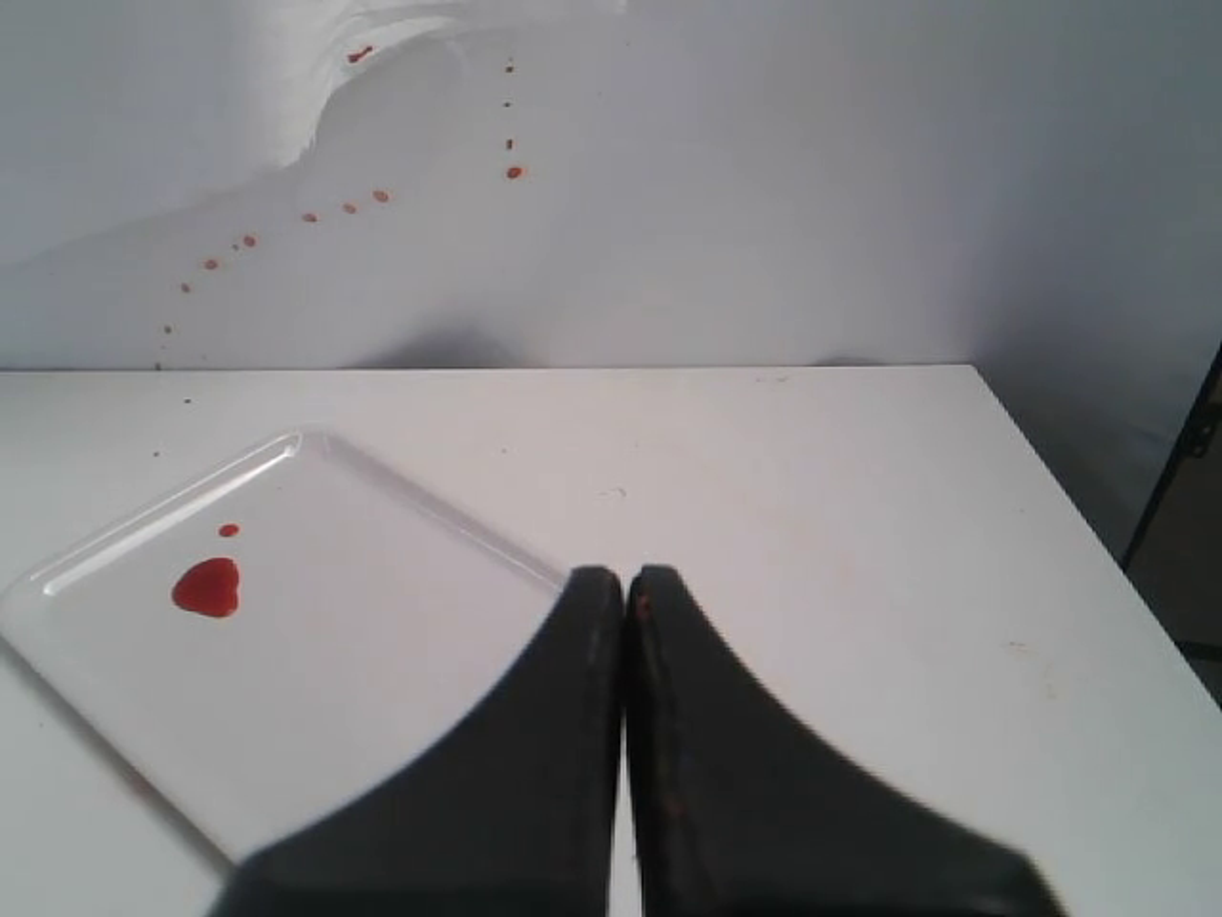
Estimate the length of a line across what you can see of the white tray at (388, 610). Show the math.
Actual span ≈ 21.3 cm
Edges: (127, 760), (406, 482)
Apparent span = sqrt((406 - 127)^2 + (760 - 482)^2) = 394 px
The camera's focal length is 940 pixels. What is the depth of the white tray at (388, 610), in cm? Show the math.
Distance from the camera = focal length * actual span / apparent span = 940 * 21.3 / 394 = 50.8 cm
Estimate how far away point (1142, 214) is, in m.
0.64
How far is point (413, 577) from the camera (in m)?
0.52
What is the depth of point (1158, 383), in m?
0.72
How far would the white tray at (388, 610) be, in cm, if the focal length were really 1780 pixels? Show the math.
Distance from the camera = focal length * actual span / apparent span = 1780 * 21.3 / 394 = 96.2 cm
